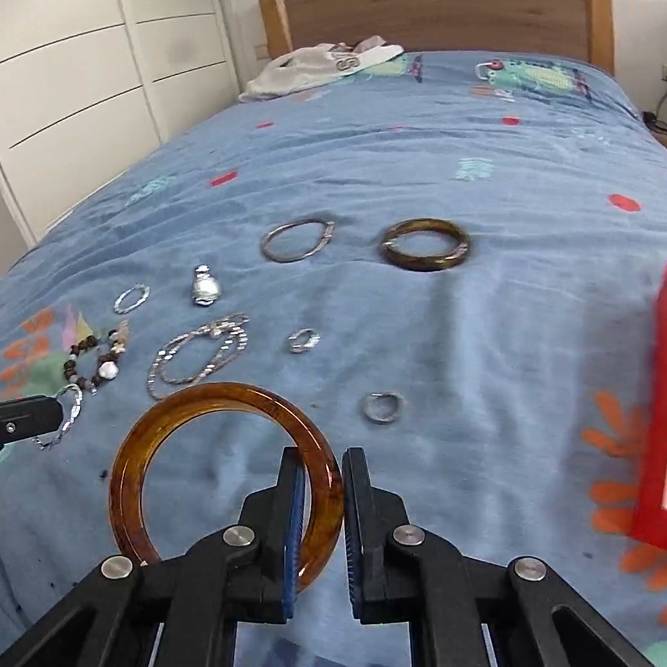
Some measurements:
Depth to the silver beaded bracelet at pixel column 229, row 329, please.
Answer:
11.7 inches
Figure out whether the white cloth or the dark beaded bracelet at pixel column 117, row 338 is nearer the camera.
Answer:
the dark beaded bracelet
